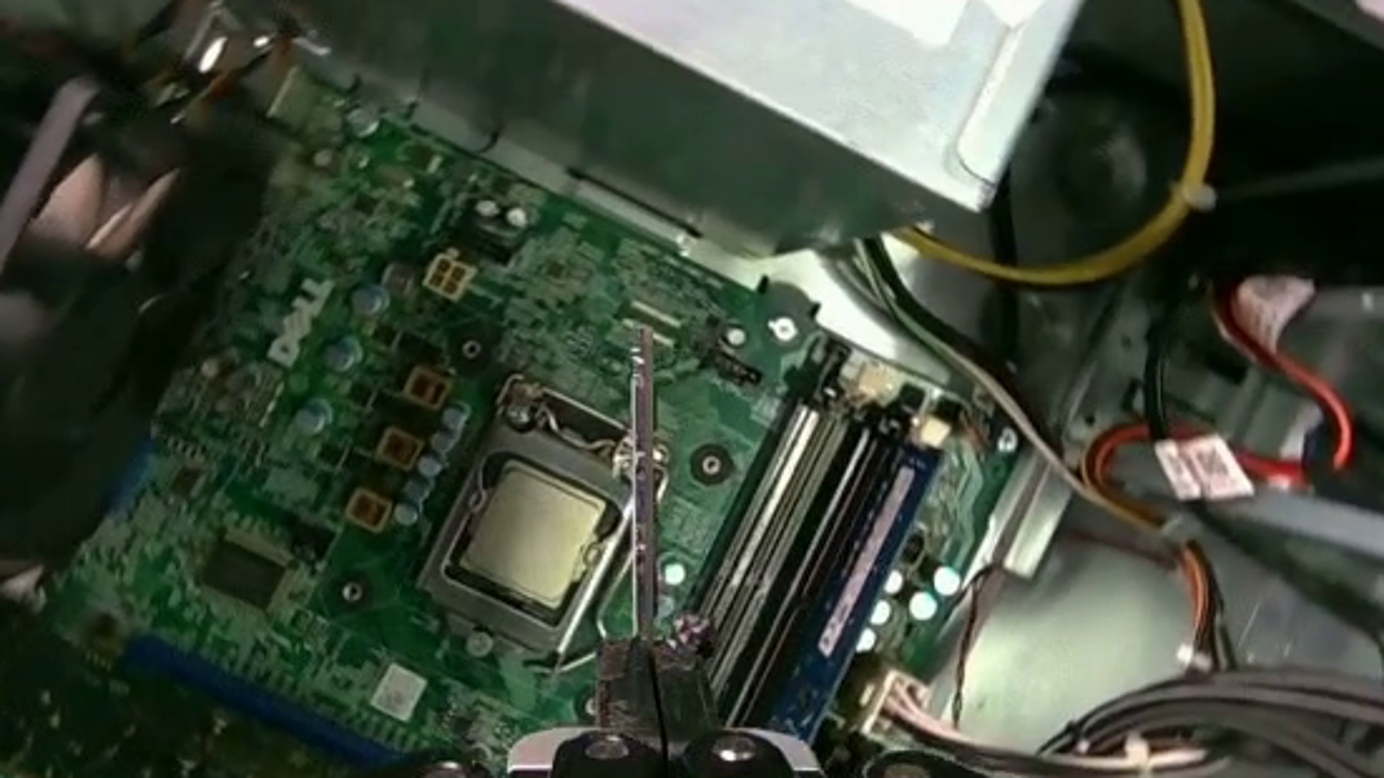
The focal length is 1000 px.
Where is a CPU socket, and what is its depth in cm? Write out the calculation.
Position in the image: (528, 548)
Edges: (493, 630), (591, 410)
Size in pixels = √((591 - 493)² + (630 - 410)²) = 241 px
Actual size ≈ 6.6 cm
Depth = focal length × actual size / size in pixels = 1000 × 6.6 / 241 = 27.4 cm
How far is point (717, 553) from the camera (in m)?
0.281
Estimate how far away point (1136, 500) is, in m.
0.269
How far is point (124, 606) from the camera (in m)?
0.273
